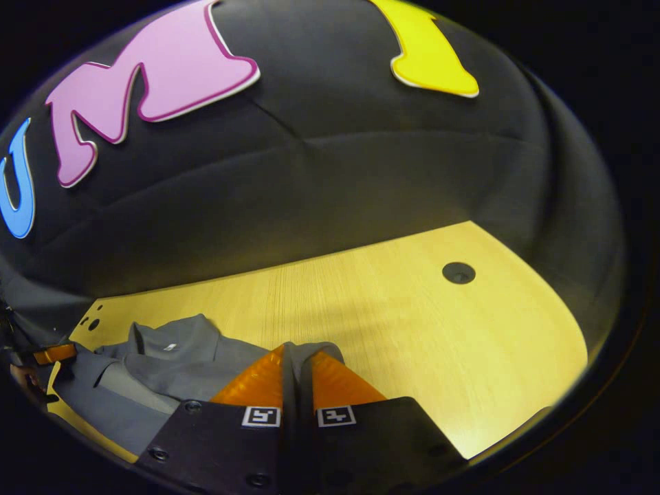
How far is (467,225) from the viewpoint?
39.4 centimetres

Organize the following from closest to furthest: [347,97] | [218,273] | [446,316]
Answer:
[347,97], [446,316], [218,273]

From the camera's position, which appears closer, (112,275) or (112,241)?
(112,241)

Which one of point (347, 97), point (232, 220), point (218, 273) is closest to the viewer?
point (347, 97)

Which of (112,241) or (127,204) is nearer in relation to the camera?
(127,204)

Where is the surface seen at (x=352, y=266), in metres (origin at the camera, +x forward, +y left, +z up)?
(0.357, -0.037, -0.034)

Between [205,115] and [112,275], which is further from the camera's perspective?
[112,275]

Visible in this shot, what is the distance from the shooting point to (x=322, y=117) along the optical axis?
221 mm

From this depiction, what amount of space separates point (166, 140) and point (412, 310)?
1.272ft

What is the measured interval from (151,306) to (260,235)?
1.015 ft

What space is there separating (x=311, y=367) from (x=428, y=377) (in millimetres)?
149

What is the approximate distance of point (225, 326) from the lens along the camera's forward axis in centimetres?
28.2

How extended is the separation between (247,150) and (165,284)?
0.366m

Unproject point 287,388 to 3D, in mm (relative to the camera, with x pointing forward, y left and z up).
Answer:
(82, 17, -75)

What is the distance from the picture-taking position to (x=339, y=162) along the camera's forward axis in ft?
0.888

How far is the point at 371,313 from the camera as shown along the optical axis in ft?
0.874

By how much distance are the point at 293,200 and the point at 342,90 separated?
183mm

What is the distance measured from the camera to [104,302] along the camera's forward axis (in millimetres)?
366

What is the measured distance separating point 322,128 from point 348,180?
90mm

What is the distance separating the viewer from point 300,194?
0.294 metres

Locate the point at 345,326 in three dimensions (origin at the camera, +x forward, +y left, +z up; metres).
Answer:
(0.255, -0.022, -0.109)

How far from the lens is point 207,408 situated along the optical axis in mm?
52

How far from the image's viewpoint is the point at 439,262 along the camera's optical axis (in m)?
0.322
